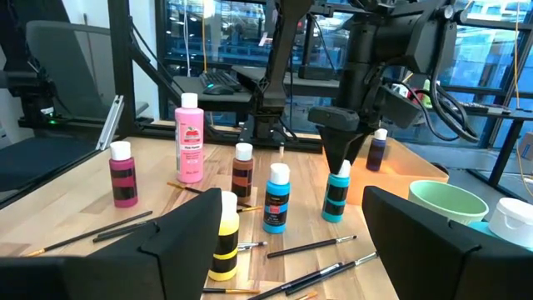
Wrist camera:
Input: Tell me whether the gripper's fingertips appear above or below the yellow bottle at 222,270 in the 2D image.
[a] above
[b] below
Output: a
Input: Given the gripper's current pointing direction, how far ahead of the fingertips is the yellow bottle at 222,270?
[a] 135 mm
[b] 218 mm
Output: a
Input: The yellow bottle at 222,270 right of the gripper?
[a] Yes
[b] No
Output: b
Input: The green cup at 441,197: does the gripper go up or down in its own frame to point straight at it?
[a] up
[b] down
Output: b
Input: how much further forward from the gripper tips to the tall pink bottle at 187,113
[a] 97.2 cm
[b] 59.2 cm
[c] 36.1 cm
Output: c
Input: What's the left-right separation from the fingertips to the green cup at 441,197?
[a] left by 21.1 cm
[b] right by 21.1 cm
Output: b
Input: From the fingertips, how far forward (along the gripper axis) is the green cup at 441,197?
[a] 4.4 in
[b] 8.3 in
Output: b
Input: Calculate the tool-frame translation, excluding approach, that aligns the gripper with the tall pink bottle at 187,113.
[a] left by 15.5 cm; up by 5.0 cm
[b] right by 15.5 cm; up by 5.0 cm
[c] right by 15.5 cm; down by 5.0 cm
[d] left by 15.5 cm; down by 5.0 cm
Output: d
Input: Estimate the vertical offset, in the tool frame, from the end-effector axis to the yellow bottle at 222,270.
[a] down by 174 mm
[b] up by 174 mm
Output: a
